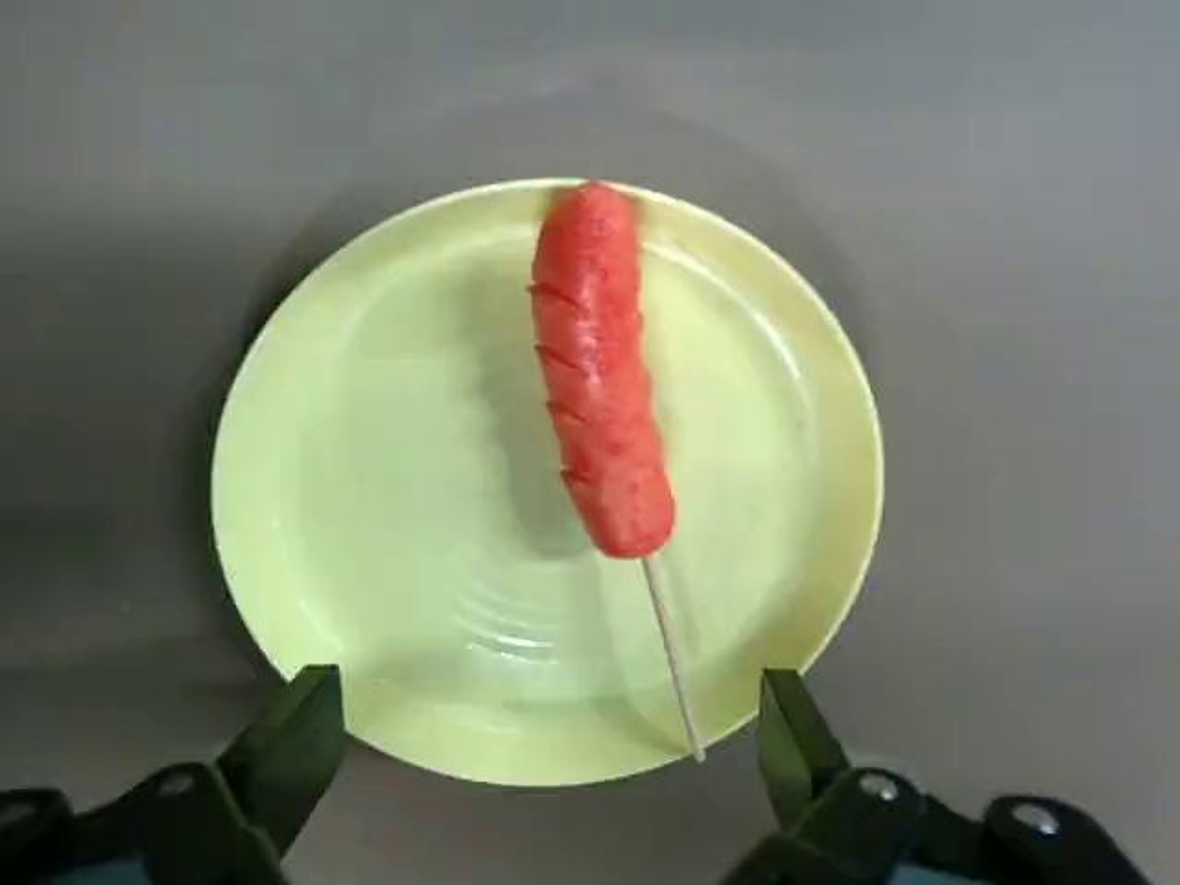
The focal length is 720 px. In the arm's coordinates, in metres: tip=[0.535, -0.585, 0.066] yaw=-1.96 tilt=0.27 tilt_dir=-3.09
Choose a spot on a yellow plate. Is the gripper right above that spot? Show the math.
Yellow plate: at (415, 611)
Where the gripper would land: (543, 540)
Offset right in the image ≈ -0.040 m
Offset up in the image ≈ -0.022 m
Image right, in the arm's axes = (cos(yaw), sin(yaw)) = (cos(-1.96), sin(-1.96)) = (-0.379, -0.925)
Image up, in the arm's axes = (-sin(yaw), cos(yaw)) = (0.925, -0.379)
Move = offset right · image right + offset up · image up = -0.040 · (-0.379, -0.925) + (-0.022) · (0.925, -0.379) = (-0.005, 0.045) m
New position = tip + move = (0.535, -0.585) + (-0.005, 0.045) = (0.530, -0.540) m
Distance to move = √((-0.005)² + 0.045²) = 0.045 m
Lined up (within 0.02 m)? 0.045 ≥ 0.02, so no
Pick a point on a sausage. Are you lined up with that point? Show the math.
Sausage: at (607, 378)
Where the gripper would land: (543, 540)
Offset right in the image ≈ 0.017 m
Offset up in the image ≈ 0.057 m
Image right, in the arm's axes = (cos(yaw), sin(yaw)) = (cos(-1.96), sin(-1.96)) = (-0.379, -0.925)
Image up, in the arm's axes = (-sin(yaw), cos(yaw)) = (0.925, -0.379)
Move = offset right · image right + offset up · image up = 0.017 · (-0.379, -0.925) + 0.057 · (0.925, -0.379) = (0.046, -0.037) m
New position = tip + move = (0.535, -0.585) + (0.046, -0.037) = (0.581, -0.622) m
Distance to move = √(0.046² + (-0.037)²) = 0.059 m
Lined up (within 0.02 m)? 0.059 ≥ 0.02, so no
